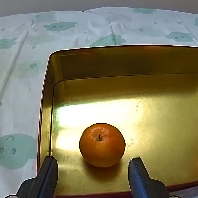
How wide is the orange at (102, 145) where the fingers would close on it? Maybe 4.2 cm.
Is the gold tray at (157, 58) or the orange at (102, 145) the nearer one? It looks like the orange is nearer.
